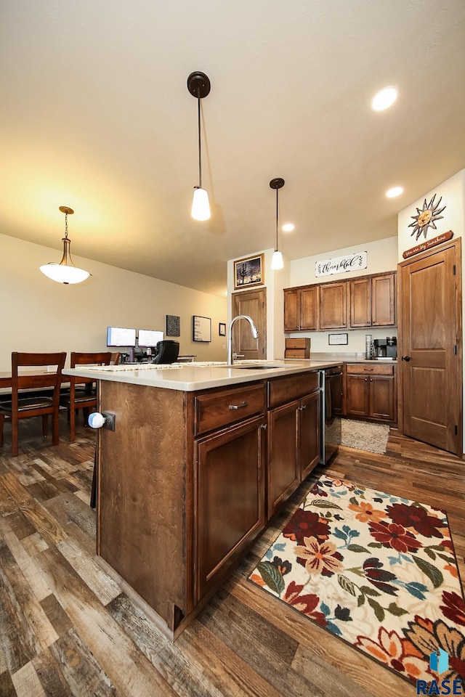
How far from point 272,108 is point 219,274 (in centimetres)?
381

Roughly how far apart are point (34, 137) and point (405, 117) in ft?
9.53

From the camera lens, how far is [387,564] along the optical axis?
3.86 ft

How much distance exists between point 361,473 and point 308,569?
3.93ft

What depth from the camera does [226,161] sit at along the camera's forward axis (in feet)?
7.39

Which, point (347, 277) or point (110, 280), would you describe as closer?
point (347, 277)

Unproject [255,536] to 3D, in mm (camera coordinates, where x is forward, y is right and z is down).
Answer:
(1202, 112, 923)

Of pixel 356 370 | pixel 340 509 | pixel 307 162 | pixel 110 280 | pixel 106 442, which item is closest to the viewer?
pixel 106 442

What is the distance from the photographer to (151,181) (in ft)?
8.21

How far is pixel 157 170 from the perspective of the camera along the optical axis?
2357mm

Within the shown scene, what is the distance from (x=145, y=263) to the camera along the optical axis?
4.85 meters

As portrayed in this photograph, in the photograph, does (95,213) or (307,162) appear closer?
(307,162)

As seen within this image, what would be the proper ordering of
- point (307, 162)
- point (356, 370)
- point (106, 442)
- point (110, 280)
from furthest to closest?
point (110, 280), point (356, 370), point (307, 162), point (106, 442)

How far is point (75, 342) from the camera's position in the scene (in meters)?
4.45

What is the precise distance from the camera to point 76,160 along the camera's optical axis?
2.24m

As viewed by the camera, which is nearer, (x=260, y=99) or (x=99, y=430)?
(x=99, y=430)

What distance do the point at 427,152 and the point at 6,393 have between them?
4959 mm

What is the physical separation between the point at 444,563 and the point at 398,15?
2772 mm

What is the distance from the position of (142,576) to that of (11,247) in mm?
4761

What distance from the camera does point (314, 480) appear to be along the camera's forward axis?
1.97 meters

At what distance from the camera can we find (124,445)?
1.02 m

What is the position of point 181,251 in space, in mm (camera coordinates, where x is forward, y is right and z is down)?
(4262, -893, -1690)

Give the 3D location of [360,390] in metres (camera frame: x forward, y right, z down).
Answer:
(3.67, 1.91, 0.63)
